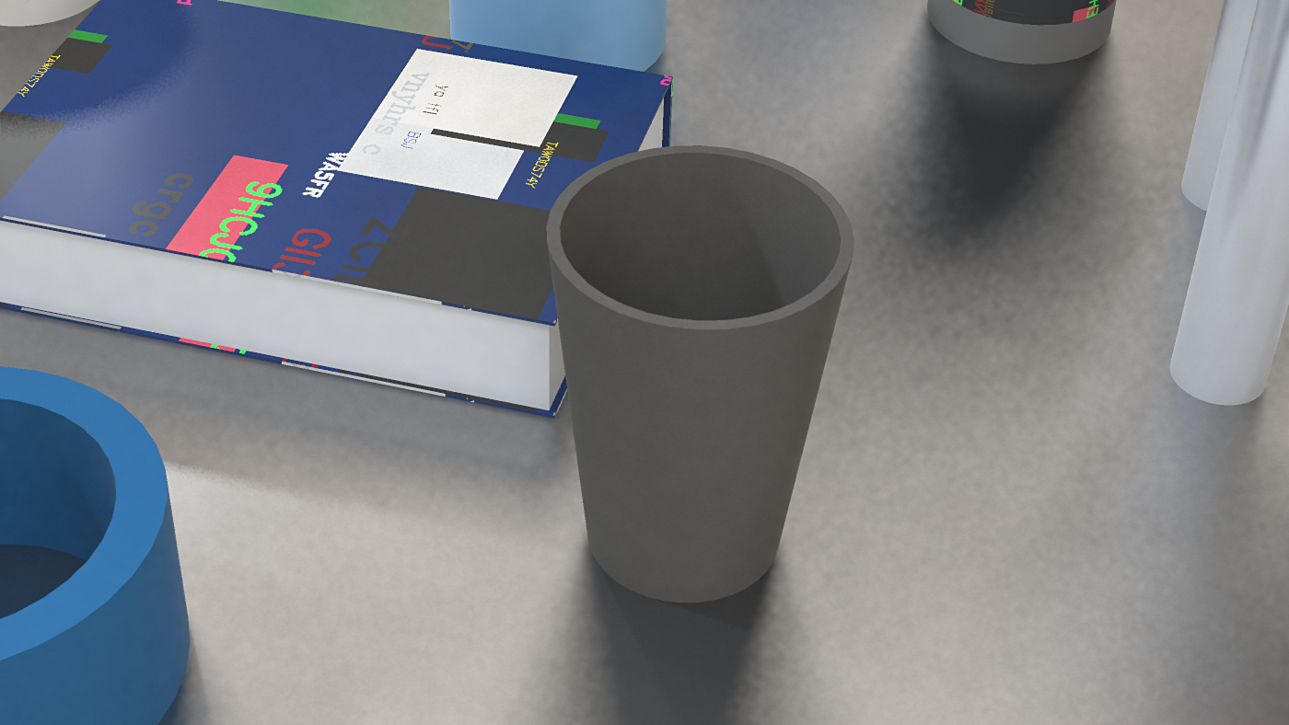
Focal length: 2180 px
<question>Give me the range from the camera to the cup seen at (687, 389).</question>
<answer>473 mm</answer>
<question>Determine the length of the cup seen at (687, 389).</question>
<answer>108 mm</answer>
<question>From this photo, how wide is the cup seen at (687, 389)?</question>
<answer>60 mm</answer>
